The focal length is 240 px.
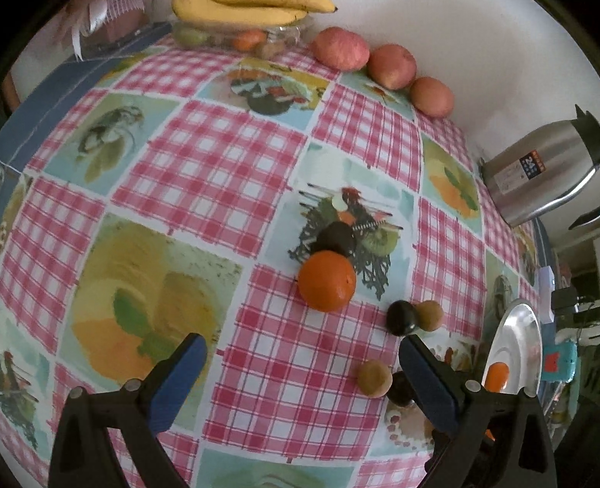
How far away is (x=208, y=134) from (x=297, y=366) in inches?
7.39

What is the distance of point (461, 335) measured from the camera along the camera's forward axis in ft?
0.585

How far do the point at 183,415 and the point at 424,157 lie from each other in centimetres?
32.9

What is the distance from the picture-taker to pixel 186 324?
0.405 ft

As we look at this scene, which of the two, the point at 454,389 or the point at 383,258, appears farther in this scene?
the point at 383,258

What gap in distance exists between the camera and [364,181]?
0.198m

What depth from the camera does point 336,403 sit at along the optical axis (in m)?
0.131

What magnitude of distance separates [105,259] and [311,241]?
0.481ft

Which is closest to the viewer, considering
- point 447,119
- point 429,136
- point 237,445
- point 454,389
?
point 454,389

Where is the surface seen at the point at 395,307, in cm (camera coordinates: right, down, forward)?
(6.7, 4.4, 15.1)

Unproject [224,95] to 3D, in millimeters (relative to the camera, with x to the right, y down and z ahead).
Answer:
(-73, -146, 188)

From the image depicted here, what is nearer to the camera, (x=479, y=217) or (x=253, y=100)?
(x=253, y=100)

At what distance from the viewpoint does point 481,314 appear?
7.69 inches

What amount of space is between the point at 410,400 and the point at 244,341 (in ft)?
0.410

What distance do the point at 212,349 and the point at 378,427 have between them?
0.442 feet

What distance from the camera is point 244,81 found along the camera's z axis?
7.92 inches

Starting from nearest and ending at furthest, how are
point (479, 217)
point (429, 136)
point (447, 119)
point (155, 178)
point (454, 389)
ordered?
point (454, 389) → point (155, 178) → point (479, 217) → point (429, 136) → point (447, 119)

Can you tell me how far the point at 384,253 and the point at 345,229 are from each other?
47 millimetres

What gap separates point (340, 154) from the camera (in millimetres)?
200

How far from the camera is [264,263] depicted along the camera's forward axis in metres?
0.150

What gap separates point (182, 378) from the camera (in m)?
0.071

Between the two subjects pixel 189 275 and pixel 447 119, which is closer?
pixel 189 275

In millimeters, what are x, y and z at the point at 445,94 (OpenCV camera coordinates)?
(212, -229, 247)
